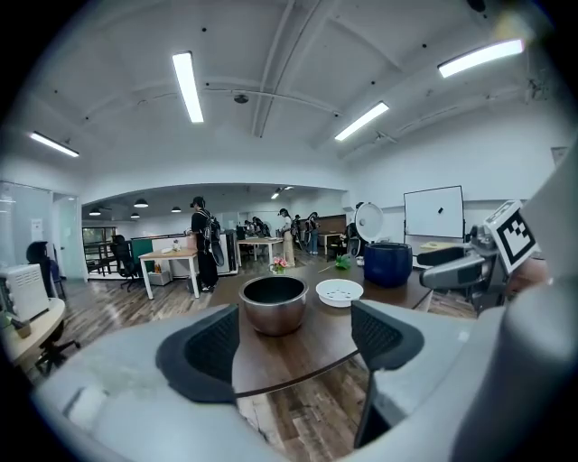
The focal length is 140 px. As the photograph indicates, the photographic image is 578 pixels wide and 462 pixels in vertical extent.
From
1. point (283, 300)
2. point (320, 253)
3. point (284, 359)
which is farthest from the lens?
point (320, 253)

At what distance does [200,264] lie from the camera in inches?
82.38

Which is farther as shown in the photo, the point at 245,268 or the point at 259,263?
the point at 259,263

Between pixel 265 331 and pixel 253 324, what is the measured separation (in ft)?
0.142

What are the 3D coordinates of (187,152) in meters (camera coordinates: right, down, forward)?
(-2.384, -1.903, 2.330)

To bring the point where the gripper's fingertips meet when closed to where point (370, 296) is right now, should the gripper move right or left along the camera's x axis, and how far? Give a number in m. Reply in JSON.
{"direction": "right", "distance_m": 0.354}

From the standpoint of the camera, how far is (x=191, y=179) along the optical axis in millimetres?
2451

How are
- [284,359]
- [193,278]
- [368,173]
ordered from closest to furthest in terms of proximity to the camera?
[284,359] → [193,278] → [368,173]

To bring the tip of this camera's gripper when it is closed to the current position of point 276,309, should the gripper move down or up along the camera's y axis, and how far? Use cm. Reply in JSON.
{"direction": "down", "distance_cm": 14.0}

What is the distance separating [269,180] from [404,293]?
320.9 cm

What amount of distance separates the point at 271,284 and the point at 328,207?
16.139ft

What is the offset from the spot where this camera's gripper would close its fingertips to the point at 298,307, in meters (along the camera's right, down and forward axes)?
(0.007, 0.155, 0.262)

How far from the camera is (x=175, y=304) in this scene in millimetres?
1554

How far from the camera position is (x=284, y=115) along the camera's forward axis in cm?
228.5

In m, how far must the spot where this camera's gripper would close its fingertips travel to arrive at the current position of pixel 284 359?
0.324

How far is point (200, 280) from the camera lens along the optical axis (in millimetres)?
2181

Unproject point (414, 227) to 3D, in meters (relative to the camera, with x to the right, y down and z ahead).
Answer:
(2.467, -0.170, 2.226)

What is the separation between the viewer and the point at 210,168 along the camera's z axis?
2.588 m

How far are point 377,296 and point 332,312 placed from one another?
253mm

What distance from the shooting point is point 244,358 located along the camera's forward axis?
28.1 cm

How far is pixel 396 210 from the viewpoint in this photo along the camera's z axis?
2754 mm

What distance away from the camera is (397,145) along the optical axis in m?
2.317

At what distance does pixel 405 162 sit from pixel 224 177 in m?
4.020

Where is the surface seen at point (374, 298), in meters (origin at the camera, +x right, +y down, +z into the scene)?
(0.369, 0.284, 0.538)

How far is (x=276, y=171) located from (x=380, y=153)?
2.661 metres

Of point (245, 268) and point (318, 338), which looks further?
point (245, 268)

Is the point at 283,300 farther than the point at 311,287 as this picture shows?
No
